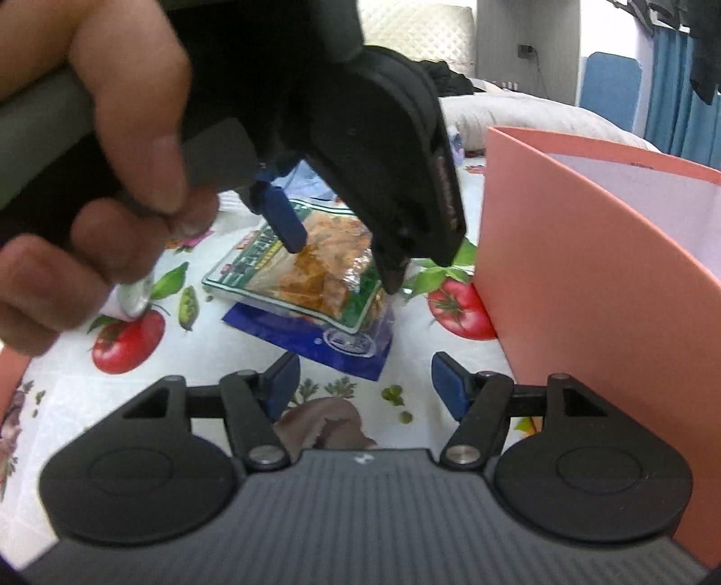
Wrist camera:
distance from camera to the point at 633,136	22 inches
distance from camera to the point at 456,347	8 inches
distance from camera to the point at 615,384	3 inches
